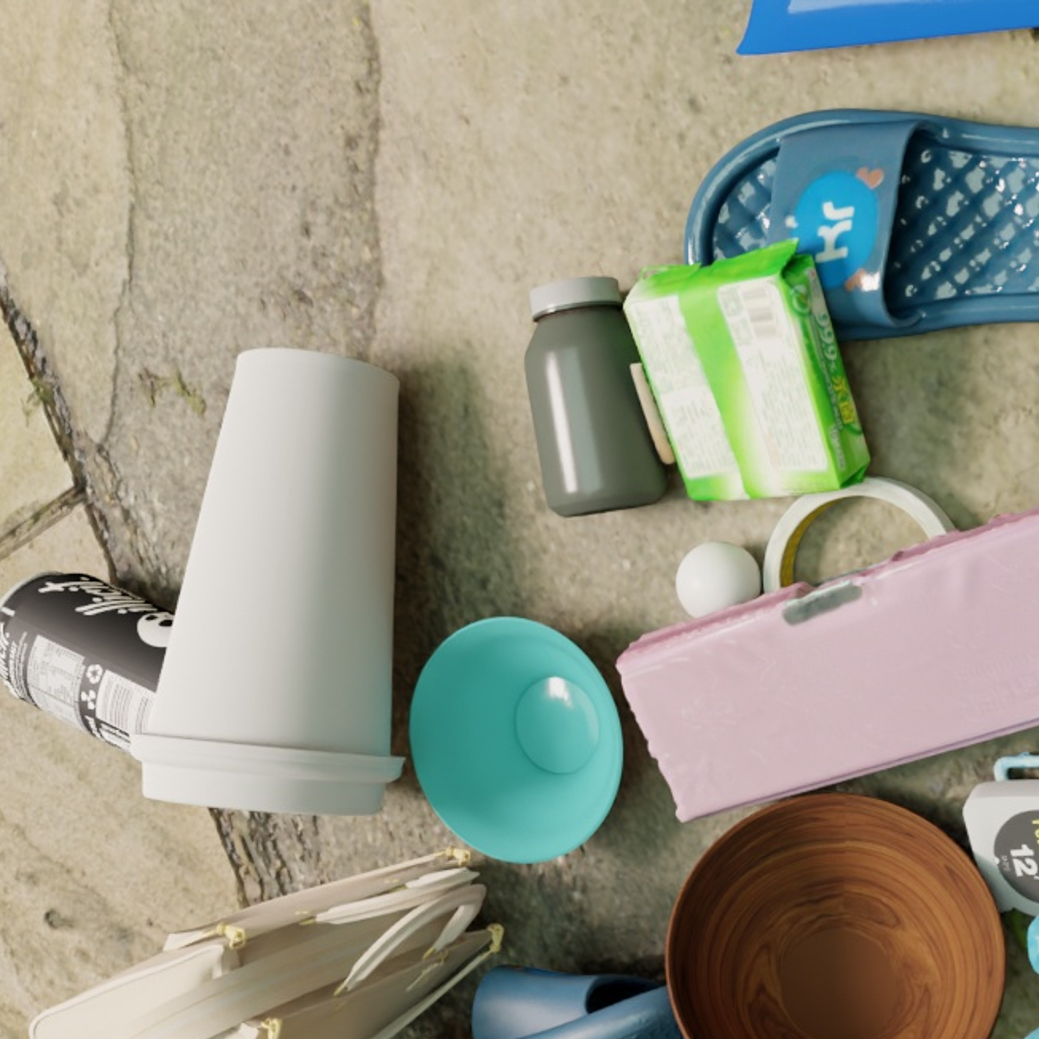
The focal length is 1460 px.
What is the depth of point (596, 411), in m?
0.670
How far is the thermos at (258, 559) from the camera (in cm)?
73.7
